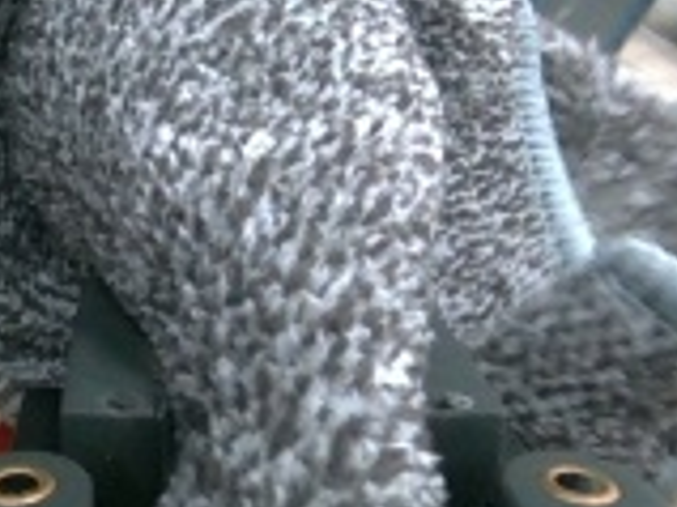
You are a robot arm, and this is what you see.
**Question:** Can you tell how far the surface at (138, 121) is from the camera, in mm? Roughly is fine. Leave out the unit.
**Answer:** 84

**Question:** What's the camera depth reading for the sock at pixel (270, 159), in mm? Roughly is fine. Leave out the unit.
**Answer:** 82

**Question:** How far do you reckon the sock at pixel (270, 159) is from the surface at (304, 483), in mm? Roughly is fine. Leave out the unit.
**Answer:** 29

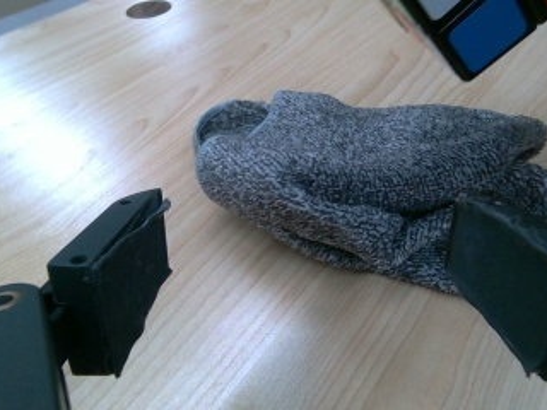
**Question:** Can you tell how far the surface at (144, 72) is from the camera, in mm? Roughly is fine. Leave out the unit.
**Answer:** 306

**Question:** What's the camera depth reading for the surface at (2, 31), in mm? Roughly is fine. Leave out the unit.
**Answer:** 1224

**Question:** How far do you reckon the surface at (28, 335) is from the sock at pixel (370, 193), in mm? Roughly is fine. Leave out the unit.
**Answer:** 117

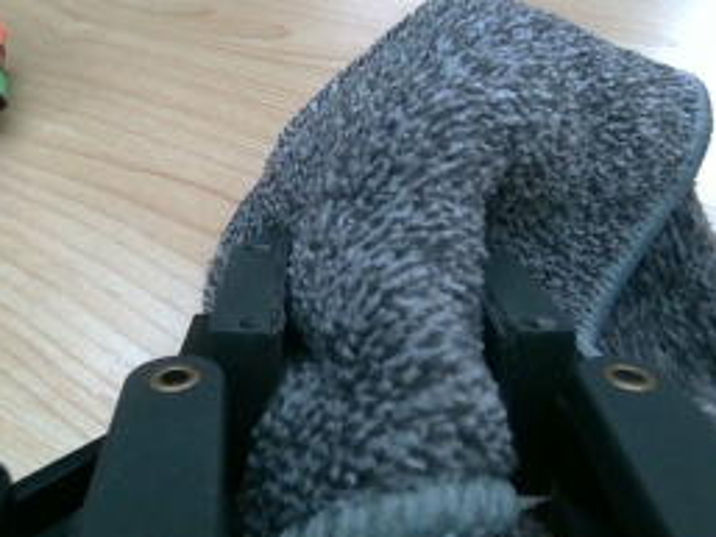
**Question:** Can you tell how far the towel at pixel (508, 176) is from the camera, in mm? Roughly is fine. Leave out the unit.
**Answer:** 94

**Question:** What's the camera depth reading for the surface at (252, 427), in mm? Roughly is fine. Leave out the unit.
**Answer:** 76

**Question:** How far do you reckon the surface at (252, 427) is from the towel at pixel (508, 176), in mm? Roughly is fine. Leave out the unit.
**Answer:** 53

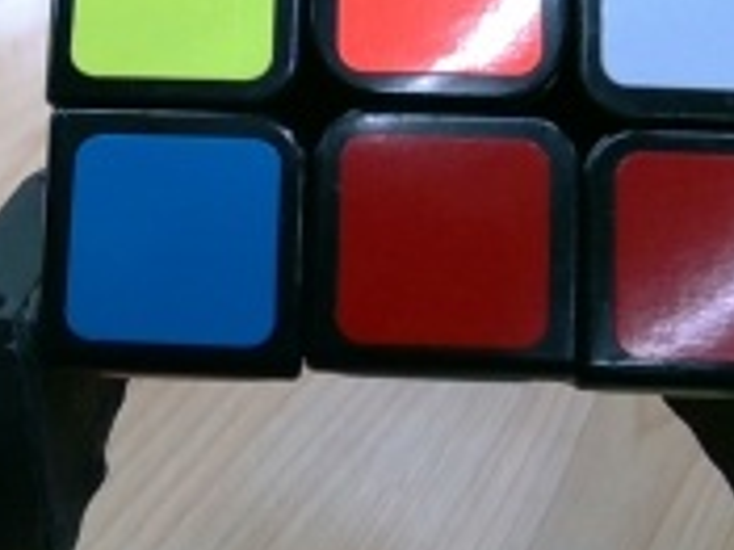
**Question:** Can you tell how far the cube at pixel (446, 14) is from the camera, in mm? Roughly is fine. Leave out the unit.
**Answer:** 72

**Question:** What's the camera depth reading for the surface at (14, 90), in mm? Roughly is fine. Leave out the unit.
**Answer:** 338

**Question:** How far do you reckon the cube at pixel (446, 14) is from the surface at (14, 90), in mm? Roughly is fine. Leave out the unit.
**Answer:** 307

